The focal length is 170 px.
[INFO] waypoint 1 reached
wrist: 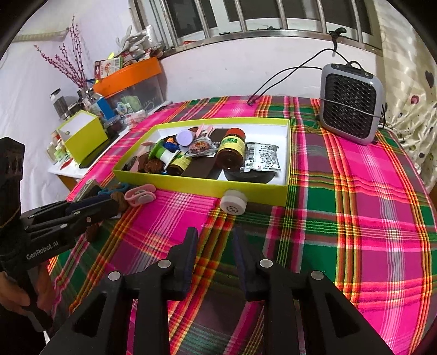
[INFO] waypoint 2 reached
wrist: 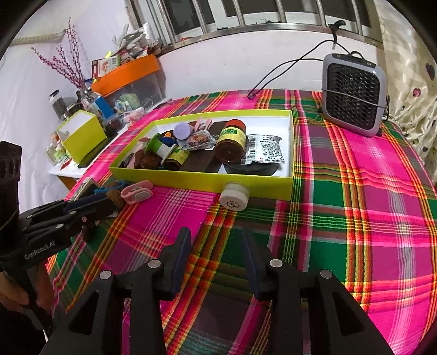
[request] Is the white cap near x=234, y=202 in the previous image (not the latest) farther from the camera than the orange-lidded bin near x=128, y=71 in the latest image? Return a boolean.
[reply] false
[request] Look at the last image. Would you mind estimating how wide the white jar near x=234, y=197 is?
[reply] about 1.0 inches
